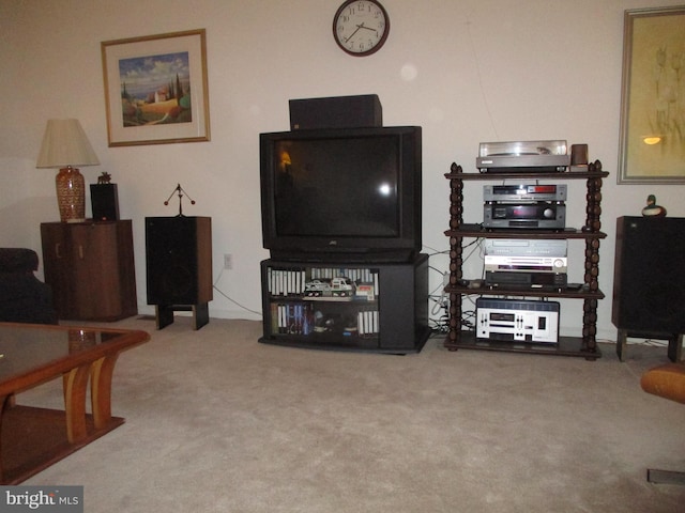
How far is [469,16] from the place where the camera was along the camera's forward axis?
10.3 feet

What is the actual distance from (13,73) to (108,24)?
95cm

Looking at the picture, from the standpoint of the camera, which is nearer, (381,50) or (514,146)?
(514,146)

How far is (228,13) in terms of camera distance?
358cm

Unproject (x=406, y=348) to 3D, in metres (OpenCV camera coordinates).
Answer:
(0.35, 0.51, 2.86)

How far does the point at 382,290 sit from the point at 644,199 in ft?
5.30

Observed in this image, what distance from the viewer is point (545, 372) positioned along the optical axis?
2.54 meters

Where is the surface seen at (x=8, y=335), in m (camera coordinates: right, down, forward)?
(-1.32, 0.31, 2.03)

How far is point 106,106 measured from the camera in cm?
394

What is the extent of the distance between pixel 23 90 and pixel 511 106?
12.3 feet

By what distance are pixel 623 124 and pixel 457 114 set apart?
0.94 m

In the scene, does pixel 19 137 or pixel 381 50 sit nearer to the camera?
pixel 381 50

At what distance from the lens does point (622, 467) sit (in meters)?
1.64

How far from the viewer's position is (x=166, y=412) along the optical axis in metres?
2.12

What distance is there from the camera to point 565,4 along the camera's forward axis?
298cm

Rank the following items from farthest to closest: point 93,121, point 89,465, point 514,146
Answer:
point 93,121 → point 514,146 → point 89,465

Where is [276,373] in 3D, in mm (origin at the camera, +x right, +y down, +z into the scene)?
(-329, 586, 2576)

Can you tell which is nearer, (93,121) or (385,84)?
(385,84)

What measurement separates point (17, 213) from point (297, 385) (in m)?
3.10

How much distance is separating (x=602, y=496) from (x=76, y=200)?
3.65 metres

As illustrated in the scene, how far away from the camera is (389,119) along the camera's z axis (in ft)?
10.9

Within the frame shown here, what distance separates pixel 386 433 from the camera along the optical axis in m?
1.90

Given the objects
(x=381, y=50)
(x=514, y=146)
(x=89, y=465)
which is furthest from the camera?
(x=381, y=50)
